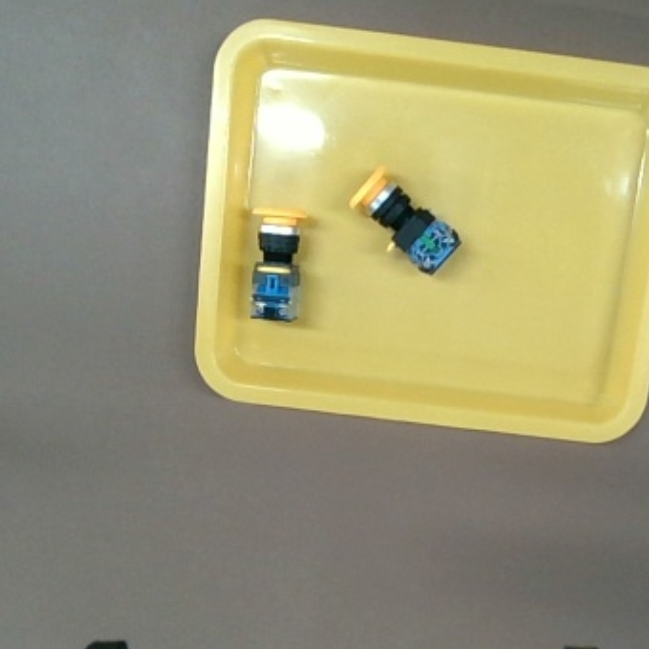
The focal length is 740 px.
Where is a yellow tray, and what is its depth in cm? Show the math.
Pixel: (550, 352)
Endpoints: (416, 422), (461, 44)
Size in pixels = √((461 - 416)² + (422 - 44)²) = 381 px
Physical size ≈ 26.6 cm
Depth = focal length · physical size / size in pixels = 740 · 26.6 / 381 = 51.7 cm
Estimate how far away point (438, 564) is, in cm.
59.3
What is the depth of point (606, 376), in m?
0.566
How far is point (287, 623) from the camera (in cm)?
60.4
